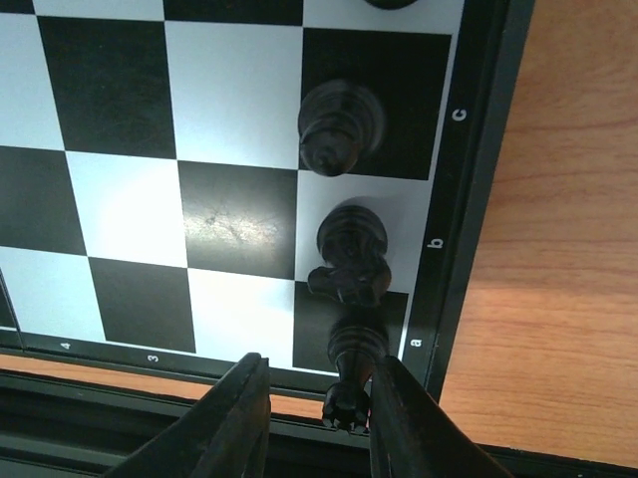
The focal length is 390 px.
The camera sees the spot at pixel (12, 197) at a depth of 11 centimeters.
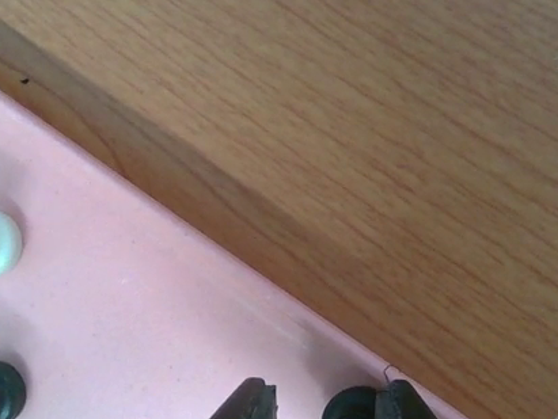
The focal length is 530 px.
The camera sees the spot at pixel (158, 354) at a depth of 12 centimeters.
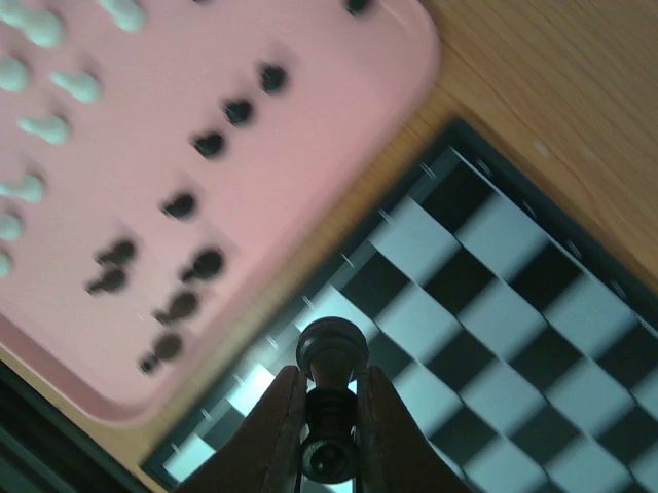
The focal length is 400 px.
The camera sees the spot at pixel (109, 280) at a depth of 24 centimeters.
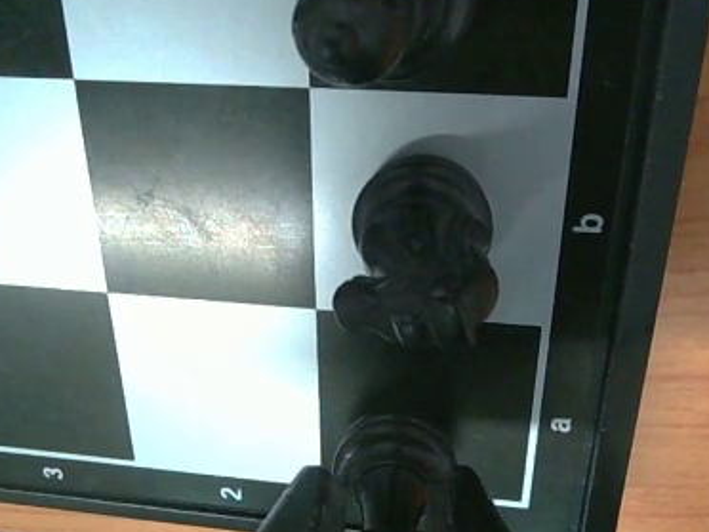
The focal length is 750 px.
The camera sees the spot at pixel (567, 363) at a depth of 10 centimeters.
